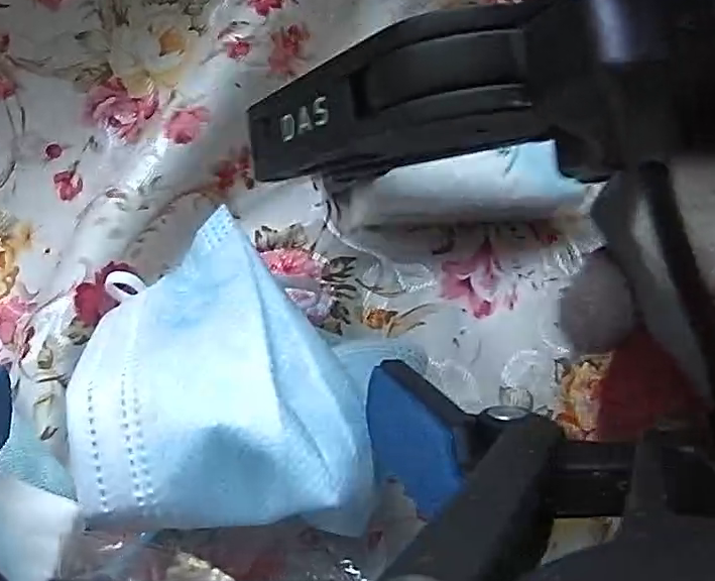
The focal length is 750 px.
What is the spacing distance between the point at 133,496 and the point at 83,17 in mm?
159

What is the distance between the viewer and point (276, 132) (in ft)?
0.558

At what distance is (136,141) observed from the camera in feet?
0.720

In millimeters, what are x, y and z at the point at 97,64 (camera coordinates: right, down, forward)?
(-82, -72, 222)

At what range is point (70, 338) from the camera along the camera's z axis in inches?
7.51

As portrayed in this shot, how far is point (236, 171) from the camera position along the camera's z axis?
231 millimetres

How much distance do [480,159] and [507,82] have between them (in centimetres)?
9.3

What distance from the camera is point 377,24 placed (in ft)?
0.803

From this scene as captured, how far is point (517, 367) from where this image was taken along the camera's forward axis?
0.739ft

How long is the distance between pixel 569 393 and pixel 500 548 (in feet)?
0.514

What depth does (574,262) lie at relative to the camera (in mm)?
248

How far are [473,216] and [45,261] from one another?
0.435 ft

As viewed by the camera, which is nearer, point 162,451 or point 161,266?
point 162,451

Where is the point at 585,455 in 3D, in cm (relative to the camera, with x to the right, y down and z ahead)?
(3.2, 2.3, 9.8)

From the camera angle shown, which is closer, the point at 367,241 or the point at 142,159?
the point at 142,159

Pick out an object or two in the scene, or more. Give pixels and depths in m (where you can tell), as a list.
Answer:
- pack (460,198): 0.227 m
- crumpled light blue face mask (223,410): 0.129 m
- clear plastic wrapper (218,556)

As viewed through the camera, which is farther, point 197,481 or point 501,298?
point 501,298

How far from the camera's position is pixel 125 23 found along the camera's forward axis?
221 millimetres
